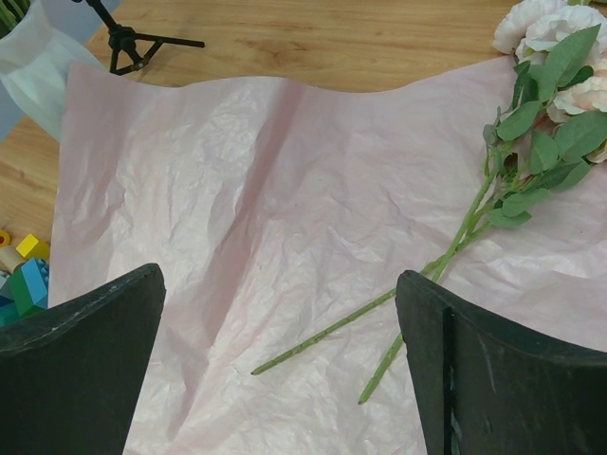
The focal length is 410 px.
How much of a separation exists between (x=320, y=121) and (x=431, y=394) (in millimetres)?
396

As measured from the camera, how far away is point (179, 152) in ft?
1.224

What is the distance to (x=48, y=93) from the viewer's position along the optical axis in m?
0.323

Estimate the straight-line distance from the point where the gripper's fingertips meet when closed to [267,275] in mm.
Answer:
249

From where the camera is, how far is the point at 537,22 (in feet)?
1.291

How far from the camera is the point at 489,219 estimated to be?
1.147ft

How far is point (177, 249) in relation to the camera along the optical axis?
0.367 meters

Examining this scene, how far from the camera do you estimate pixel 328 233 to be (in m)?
0.402

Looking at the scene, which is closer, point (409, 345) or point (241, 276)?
point (409, 345)

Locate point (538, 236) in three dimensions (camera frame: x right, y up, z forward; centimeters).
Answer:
(20.1, -0.8, 35.0)

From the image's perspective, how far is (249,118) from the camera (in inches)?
14.75

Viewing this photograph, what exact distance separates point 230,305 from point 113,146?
7.28 inches

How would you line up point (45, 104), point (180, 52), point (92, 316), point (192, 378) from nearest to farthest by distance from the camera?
point (92, 316), point (45, 104), point (192, 378), point (180, 52)

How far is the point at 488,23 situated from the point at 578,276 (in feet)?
1.085

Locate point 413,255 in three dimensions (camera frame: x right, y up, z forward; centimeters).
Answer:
(10.1, -2.5, 37.3)

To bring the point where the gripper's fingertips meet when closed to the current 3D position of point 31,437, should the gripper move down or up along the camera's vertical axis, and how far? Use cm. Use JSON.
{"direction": "down", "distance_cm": 2.3}

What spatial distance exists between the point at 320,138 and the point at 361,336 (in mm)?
224

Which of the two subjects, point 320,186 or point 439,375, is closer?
point 439,375

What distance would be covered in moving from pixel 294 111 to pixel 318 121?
0.168 ft

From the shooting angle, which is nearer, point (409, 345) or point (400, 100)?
point (409, 345)

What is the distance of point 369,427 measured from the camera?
31.8 cm

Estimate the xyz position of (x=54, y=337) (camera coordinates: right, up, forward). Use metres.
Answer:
(-0.051, -0.023, 0.082)

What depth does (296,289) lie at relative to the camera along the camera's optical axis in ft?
1.259

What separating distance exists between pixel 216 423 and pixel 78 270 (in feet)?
0.599

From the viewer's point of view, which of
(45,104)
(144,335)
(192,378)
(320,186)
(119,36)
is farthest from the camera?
(119,36)

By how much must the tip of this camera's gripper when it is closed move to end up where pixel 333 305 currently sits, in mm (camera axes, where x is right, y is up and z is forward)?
(36, -54, 221)

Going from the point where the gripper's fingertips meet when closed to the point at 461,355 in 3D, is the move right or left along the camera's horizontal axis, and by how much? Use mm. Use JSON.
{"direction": "right", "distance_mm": 44}
